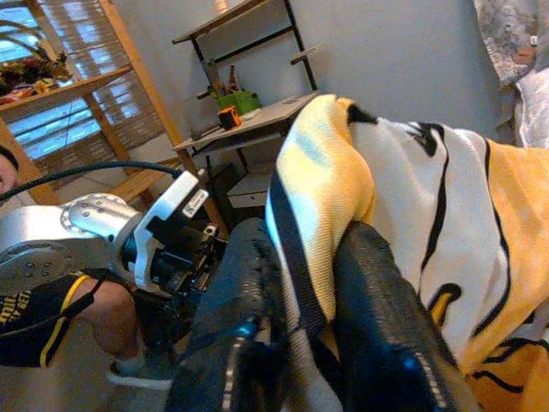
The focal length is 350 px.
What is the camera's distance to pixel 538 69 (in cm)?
93.6

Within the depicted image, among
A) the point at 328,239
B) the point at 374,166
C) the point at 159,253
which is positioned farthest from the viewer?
the point at 159,253

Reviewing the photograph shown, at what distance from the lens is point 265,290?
0.207 feet

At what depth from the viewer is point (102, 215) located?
308mm

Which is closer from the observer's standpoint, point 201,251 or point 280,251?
point 280,251

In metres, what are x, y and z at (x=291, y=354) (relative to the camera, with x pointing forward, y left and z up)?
(0.066, -0.003, -0.029)

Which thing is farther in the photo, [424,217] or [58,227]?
[58,227]

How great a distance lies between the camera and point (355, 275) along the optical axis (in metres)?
0.067

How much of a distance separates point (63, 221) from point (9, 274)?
5.6 centimetres

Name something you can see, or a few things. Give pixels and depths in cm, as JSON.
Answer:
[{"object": "cloth", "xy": [343, 172], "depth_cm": 8.6}]

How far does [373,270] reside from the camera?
66 mm

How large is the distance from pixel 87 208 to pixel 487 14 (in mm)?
1145

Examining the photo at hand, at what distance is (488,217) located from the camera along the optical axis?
132mm

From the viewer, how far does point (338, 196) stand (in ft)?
0.263

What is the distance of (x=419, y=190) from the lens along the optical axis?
0.388 feet

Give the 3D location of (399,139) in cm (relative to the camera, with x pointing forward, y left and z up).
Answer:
(12.1, -4.4, 2.2)

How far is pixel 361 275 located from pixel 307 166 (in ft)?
0.110

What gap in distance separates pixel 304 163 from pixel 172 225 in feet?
0.634
